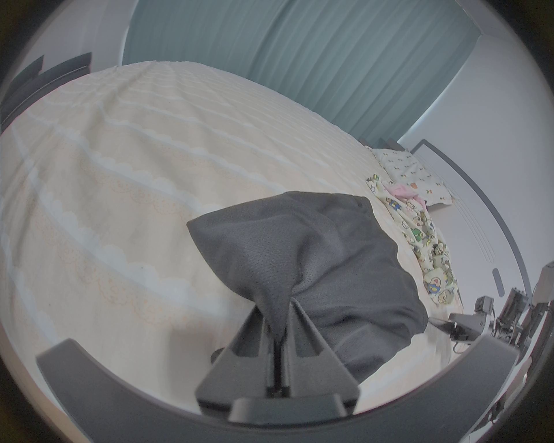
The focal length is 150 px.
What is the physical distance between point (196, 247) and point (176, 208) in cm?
4.2

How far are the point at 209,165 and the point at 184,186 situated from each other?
4.6 cm

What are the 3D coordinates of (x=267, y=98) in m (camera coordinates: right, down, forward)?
(-0.040, -0.554, 0.556)

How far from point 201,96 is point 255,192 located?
0.343 meters

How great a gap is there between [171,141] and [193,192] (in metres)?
0.096

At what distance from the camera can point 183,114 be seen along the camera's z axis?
0.665 ft

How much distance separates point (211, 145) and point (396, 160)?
1.291 meters

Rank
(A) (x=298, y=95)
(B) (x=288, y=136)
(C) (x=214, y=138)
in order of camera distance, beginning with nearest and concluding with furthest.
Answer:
(C) (x=214, y=138)
(B) (x=288, y=136)
(A) (x=298, y=95)

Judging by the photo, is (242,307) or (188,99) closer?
(242,307)

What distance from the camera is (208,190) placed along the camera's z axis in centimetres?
14.3

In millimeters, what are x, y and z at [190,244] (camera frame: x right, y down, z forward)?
(-67, 17, 106)

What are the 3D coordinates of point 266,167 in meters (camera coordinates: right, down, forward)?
(-0.015, -0.078, 0.210)

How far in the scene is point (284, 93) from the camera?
3.619 feet

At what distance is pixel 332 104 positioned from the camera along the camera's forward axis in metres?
1.122

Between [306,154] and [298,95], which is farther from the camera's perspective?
[298,95]

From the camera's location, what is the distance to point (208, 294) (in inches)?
3.65

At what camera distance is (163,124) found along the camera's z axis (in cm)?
16.7

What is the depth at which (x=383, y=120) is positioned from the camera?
1.148 metres

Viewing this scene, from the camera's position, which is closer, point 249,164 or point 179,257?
point 179,257

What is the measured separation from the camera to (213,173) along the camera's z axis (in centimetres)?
15.8

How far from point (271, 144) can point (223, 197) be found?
17.6cm

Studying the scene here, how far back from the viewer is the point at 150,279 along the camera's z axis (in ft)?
0.256

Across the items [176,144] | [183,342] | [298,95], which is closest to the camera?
[183,342]
